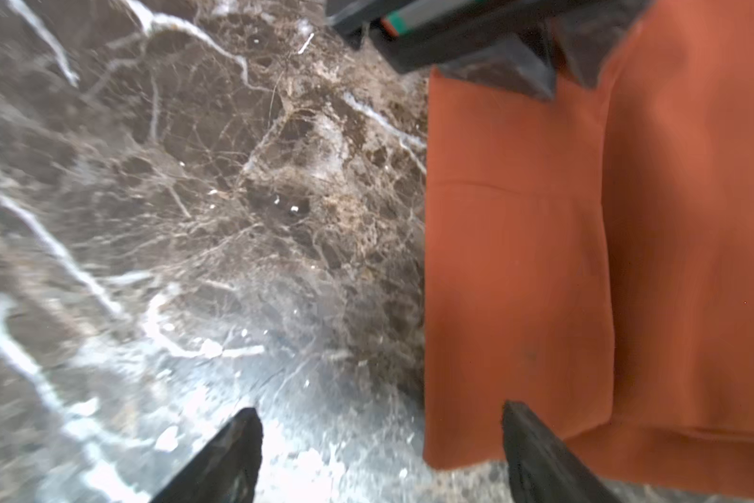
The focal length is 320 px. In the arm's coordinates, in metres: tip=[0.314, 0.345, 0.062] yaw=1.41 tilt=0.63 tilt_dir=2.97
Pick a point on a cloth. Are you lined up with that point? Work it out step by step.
Cloth: at (632, 211)
Going straight down, the gripper lands at: (381, 381)
Error right in the image ≈ 0.106 m
Error up in the image ≈ 0.070 m
Image right, in the arm's axes = (cos(yaw), sin(yaw)) = (cos(1.41), sin(1.41)) = (0.160, 0.987)
Image up, in the arm's axes = (-sin(yaw), cos(yaw)) = (-0.987, 0.160)
Move = error right · image right + error up · image up = 0.106 · (0.160, 0.987) + 0.070 · (-0.987, 0.160) = (-0.052, 0.116) m
New position = tip + move = (0.314, 0.345) + (-0.052, 0.116) = (0.262, 0.461) m
Distance to move = √((-0.052)² + 0.116²) = 0.127 m
Lined up (within 0.02 m)? 0.127 ≥ 0.02, so no
